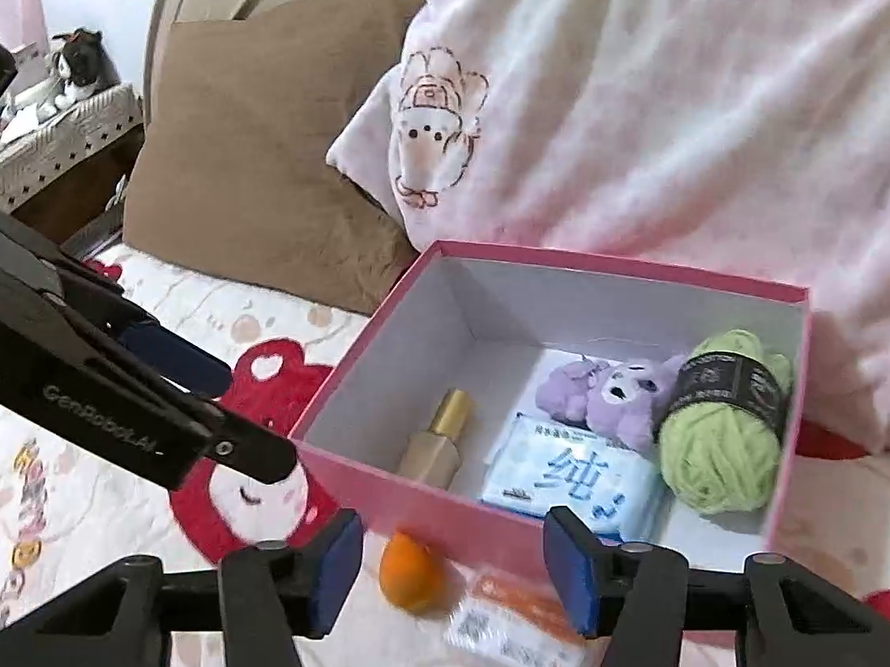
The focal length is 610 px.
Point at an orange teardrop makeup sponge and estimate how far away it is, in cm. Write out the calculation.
Pixel: (410, 576)
Endpoints: (381, 558), (442, 597)
Size in the image = √((442 - 381)² + (597 - 558)²) = 72 px
True size ≈ 4.7 cm
Depth = focal length × true size / size in the image = 610 × 4.7 / 72 = 39.8 cm
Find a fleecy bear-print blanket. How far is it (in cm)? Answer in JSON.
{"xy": [847, 90], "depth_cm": 27.9}
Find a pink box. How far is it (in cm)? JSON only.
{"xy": [482, 320], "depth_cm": 51.9}
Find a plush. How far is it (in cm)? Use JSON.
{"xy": [631, 400], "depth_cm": 39.8}
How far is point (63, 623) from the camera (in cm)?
6.9
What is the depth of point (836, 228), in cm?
32.9
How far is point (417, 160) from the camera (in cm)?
48.5
